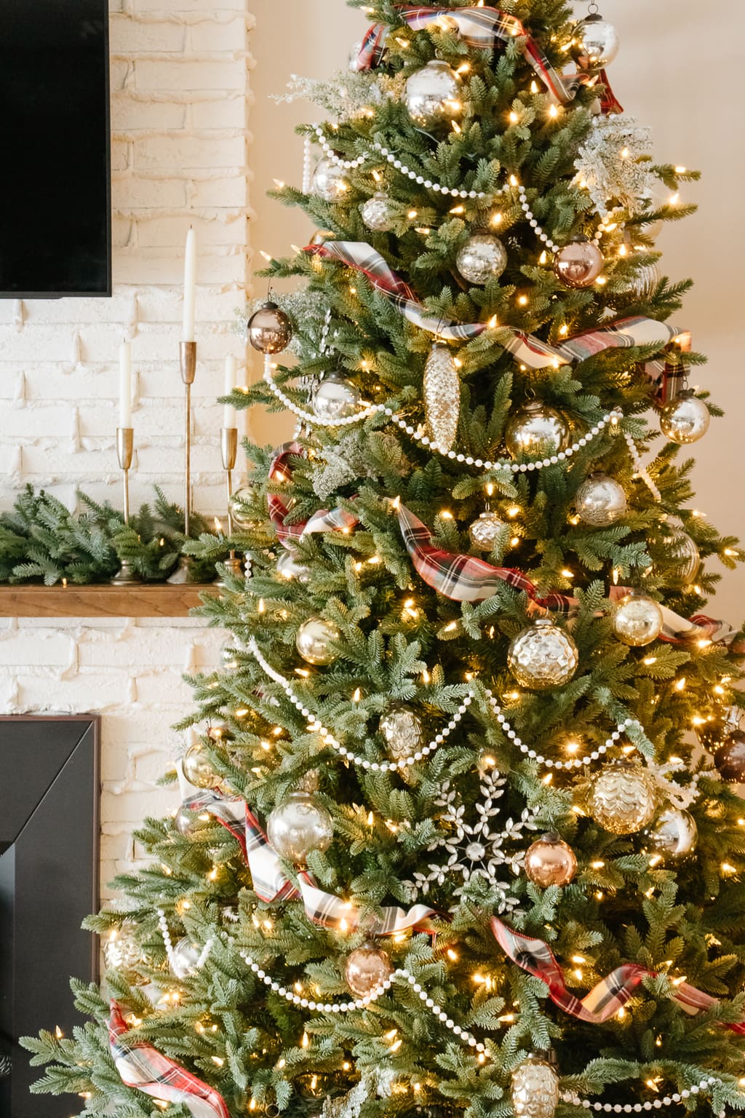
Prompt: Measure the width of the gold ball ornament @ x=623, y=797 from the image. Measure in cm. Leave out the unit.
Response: 10

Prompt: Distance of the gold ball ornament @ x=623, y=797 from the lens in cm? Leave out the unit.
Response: 165

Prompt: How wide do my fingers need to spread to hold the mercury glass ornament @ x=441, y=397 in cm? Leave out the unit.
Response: 5

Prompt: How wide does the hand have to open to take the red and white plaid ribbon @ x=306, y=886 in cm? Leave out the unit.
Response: 7

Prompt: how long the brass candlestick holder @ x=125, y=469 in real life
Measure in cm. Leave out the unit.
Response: 28

